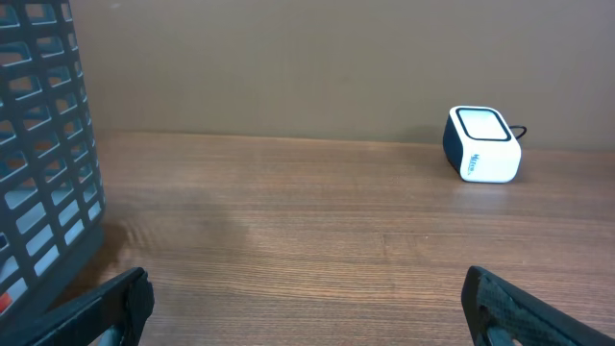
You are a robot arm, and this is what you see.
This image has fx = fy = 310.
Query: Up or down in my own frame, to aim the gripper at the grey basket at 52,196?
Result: The gripper should go down.
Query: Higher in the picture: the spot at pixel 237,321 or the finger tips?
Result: In the picture, the finger tips appear higher than the spot at pixel 237,321.
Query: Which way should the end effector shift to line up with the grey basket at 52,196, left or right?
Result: The answer is left.
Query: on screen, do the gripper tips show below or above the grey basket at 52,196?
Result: The gripper tips appear below the grey basket at 52,196 in the 2D image.
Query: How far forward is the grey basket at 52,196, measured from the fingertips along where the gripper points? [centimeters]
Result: About 15.8 cm.
